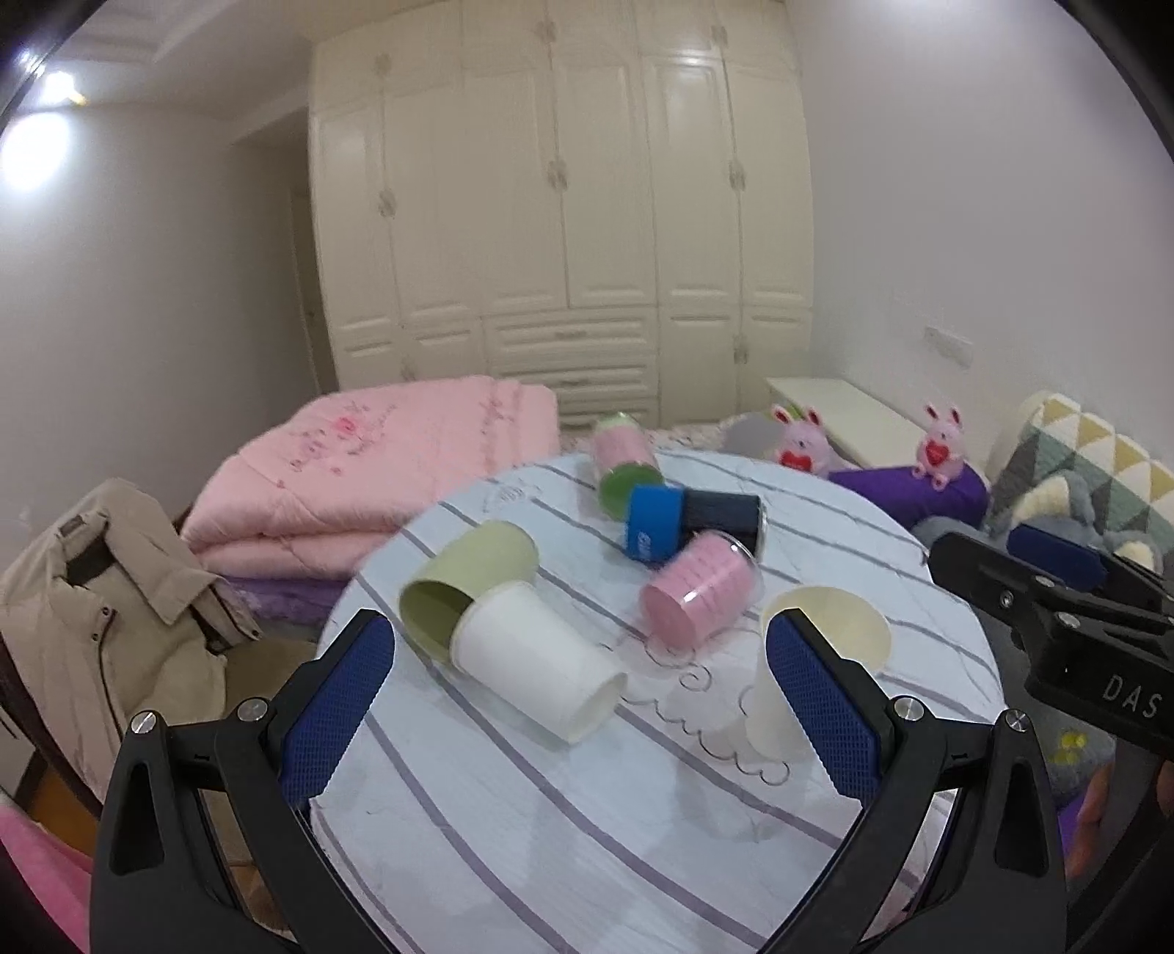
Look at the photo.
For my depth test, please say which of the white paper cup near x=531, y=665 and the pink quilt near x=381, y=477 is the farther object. the pink quilt
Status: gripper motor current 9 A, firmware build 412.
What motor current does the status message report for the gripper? 9 A
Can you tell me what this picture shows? A gripper reaches over a round, striped table holding several cups and cylindrical containers in a bedroom, with folded pink bedding and a large cream wardrobe behind.
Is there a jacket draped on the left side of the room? Yes, a beige one.
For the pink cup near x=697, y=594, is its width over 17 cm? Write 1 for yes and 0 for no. 0
